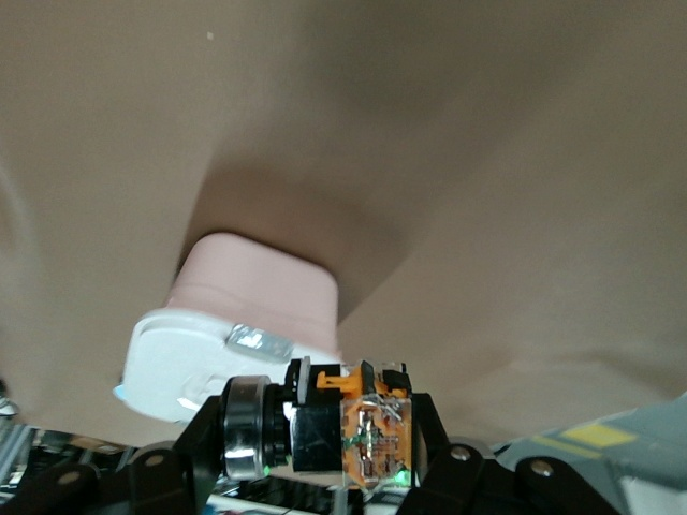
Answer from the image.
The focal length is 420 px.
Input: distance camera the switch at <322, 423>
No need to be exact.
Output: 14 cm
Input: Is the spot at <183, 62> or is the spot at <37, 274> the farther one from the camera?
Output: the spot at <37, 274>
Input: Depth reading at the spot at <269, 235>? No need to be exact.
Output: 52 cm
Input: How long would a straight line from the switch at <322, 423> to the spot at <269, 235> be? No need to be exact.
Output: 40 cm
Input: How far from the camera would you say the spot at <228, 474> is? No need to be exact.
Output: 14 cm
Input: Distance of the spot at <600, 310> from the lens? No need to be exact.
Output: 57 cm
